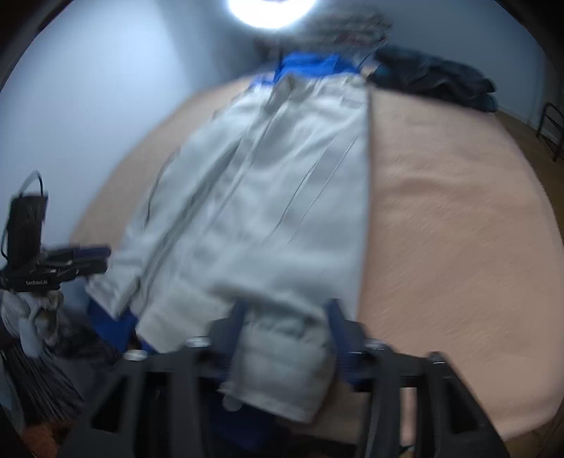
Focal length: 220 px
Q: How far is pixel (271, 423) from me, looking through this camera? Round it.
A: 12 cm.
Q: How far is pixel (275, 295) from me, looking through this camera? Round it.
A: 15 cm.
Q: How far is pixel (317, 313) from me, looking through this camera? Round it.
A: 14 cm.
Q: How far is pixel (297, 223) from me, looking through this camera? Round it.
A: 20 cm.
